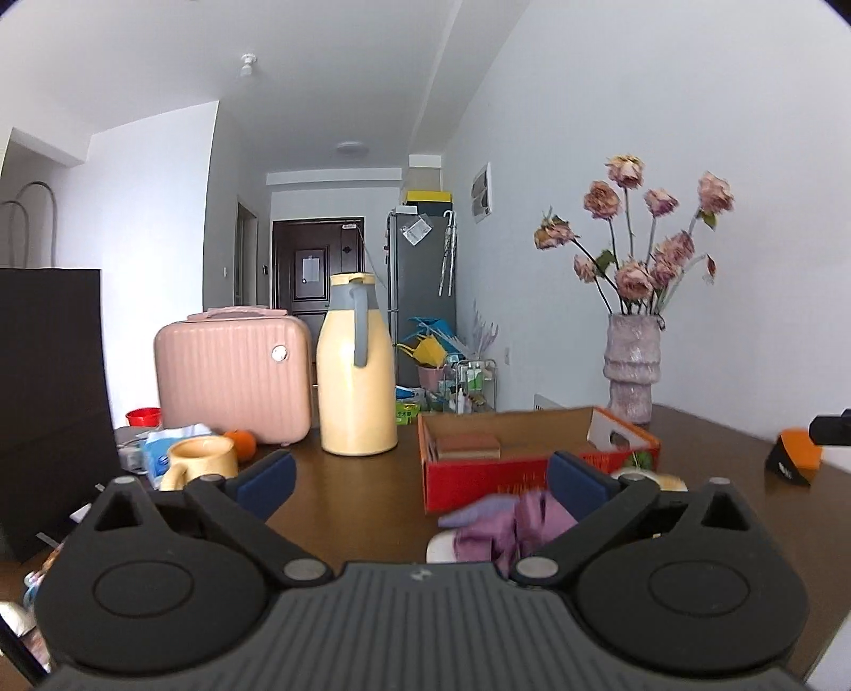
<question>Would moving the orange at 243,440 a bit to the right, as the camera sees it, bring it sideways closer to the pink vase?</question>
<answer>Yes.</answer>
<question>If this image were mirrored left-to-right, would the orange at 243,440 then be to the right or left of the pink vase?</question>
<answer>Right.</answer>
